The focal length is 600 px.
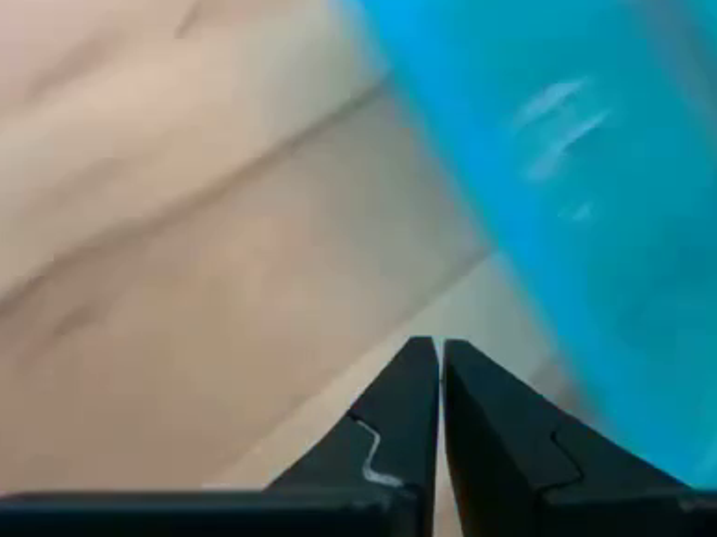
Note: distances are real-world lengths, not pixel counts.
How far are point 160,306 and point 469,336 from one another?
0.10m

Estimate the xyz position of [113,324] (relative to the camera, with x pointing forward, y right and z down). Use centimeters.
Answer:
(16.4, -6.6, 1.5)

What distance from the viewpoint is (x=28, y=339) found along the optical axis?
156 mm

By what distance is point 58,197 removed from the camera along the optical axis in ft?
0.55

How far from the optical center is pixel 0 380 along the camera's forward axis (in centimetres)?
15.2

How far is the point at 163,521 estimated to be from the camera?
3.5cm

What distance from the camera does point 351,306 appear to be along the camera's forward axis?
0.19m

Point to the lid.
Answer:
(658, 199)

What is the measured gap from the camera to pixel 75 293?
0.534 feet

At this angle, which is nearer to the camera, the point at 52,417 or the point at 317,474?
the point at 317,474

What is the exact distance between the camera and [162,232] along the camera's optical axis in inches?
6.88

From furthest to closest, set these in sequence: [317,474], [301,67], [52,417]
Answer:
1. [301,67]
2. [52,417]
3. [317,474]

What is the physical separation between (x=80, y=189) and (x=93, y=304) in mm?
33

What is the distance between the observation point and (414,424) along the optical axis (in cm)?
7.1

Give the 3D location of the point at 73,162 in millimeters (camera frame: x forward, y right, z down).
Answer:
(171, -80, -30)

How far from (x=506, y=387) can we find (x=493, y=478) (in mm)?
15

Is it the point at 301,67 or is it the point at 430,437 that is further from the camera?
the point at 301,67

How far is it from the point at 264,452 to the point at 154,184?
0.274 ft
